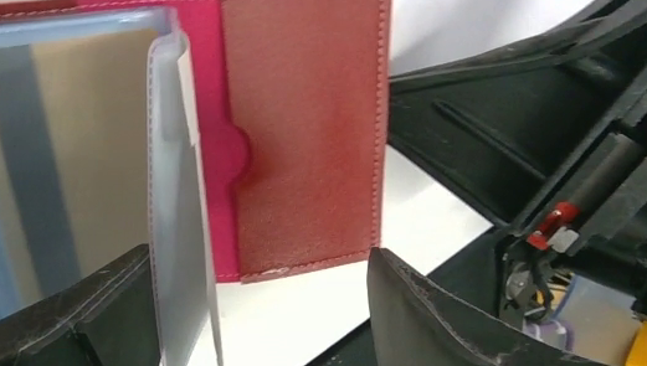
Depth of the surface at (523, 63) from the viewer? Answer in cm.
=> 19.3
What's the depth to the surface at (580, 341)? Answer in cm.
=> 57.6
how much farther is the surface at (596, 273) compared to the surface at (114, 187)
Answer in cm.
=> 24.7
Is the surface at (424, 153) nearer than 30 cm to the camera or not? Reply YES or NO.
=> YES.
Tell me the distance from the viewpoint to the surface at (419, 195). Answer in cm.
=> 29.7
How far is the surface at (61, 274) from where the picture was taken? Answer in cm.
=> 15.3
